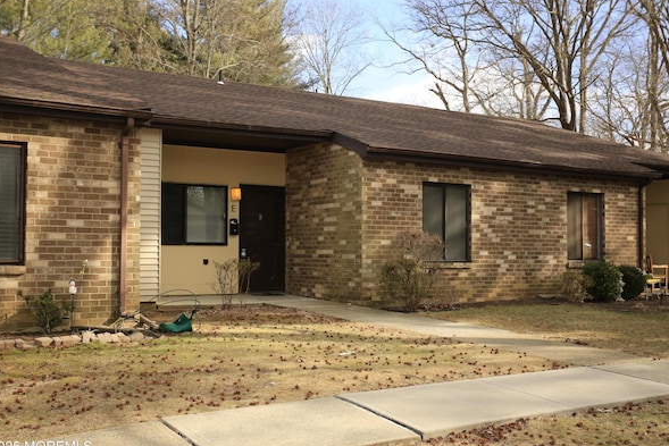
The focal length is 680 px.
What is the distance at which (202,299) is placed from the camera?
13.7 m

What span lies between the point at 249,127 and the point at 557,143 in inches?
382

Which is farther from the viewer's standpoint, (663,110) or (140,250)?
(663,110)

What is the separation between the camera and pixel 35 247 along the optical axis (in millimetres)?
9309

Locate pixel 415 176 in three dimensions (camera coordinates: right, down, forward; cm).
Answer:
(160, -92, 1344)

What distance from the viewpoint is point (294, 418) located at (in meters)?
5.11

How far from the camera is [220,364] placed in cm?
719

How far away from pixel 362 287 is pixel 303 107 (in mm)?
5241

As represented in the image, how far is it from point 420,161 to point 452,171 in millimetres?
918

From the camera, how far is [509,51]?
30.4 meters

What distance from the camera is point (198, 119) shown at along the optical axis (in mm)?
12083

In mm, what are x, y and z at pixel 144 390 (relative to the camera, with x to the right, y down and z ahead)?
(-1659, 1471, 5945)

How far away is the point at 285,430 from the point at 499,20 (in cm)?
2789

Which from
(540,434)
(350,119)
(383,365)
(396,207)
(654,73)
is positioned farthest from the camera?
(654,73)

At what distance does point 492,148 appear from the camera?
610 inches

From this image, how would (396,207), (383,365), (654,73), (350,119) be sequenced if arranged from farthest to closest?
(654,73) → (350,119) → (396,207) → (383,365)

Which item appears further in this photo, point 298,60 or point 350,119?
point 298,60

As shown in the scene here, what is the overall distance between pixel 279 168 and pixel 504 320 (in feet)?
21.2

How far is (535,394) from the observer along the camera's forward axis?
606 cm

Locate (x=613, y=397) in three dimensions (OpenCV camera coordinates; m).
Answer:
(2.47, 1.55, 5.97)

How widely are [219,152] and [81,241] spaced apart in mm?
5673

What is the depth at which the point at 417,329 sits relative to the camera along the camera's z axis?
1021cm

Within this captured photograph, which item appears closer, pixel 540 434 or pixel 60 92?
pixel 540 434
